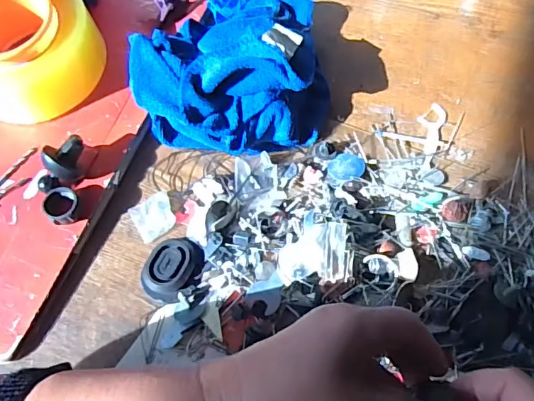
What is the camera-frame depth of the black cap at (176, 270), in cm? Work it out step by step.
Edges: (197, 243), (146, 294)
Physical span across the view: about 5.4 cm
Span in the image = sqrt((197 - 146)^2 + (294 - 243)^2) = 72 px
Focal length: about 480 px
Depth = focal length * physical span / span in the image = 480 * 5.4 / 72 = 36.0 cm
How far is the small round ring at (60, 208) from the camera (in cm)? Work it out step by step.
Edges: (60, 186), (60, 224)
Physical span across the view: about 2.9 cm
Span in the image = 224 - 186 = 38 px
Depth = focal length * physical span / span in the image = 480 * 2.9 / 38 = 36.6 cm
